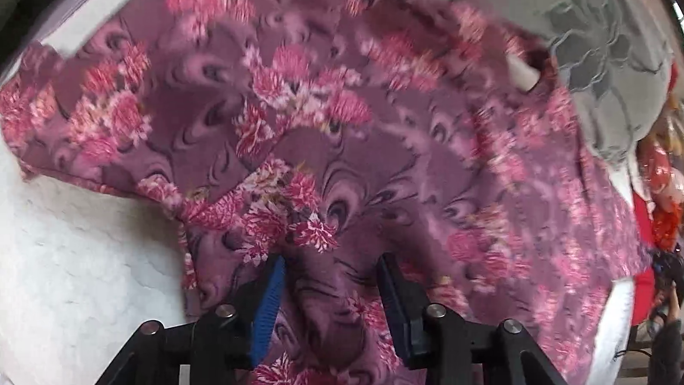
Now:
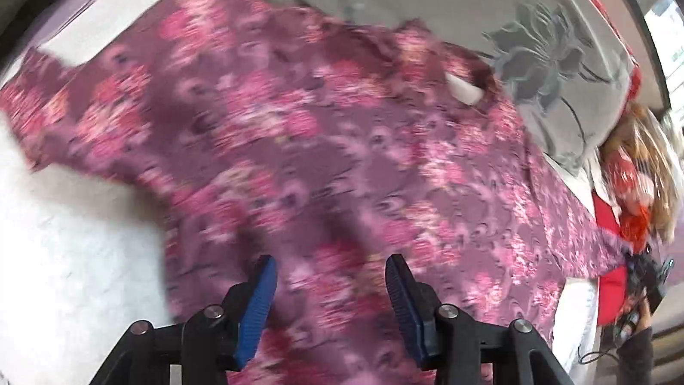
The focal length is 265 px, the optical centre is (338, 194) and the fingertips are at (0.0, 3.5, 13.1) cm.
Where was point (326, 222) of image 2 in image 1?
[386, 236]
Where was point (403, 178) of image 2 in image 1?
[470, 177]
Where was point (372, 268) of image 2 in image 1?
[443, 293]
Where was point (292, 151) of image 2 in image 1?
[339, 143]
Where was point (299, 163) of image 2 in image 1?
[349, 158]
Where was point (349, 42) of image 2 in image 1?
[398, 13]
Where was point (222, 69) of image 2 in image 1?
[243, 43]
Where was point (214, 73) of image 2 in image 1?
[231, 48]
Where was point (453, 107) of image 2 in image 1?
[511, 91]
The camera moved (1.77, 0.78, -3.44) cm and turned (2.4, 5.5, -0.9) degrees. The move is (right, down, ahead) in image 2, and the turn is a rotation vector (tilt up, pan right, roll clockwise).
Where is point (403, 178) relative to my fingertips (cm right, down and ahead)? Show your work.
In image 1: (470, 177)
Lens distortion: too large to triangulate
Depth ≈ 18.3 cm
Right of the camera = (x - centre x) * depth / focal length = (403 - 338) * 18.3 / 265 = 4.5 cm
Down from the camera = (y - centre y) * depth / focal length = (178 - 194) * 18.3 / 265 = -1.1 cm
Offset = (right, down, depth) - fingertips = (4.5, -1.1, 18.3) - (0.0, 3.5, 13.1) = (4.5, -4.6, 5.2) cm
Would closing now pinch that exact spot? no
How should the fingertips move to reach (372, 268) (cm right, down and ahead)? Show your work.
In image 1: (443, 293)
Lens distortion: too large to triangulate
Depth ≈ 14.7 cm
Right of the camera = (x - centre x) * depth / focal length = (372 - 338) * 14.7 / 265 = 1.9 cm
Down from the camera = (y - centre y) * depth / focal length = (268 - 194) * 14.7 / 265 = 4.1 cm
Offset = (right, down, depth) - fingertips = (1.9, 4.1, 14.7) - (0.0, 3.5, 13.1) = (1.9, 0.6, 1.6) cm
Would closing now pinch that exact spot? maybe
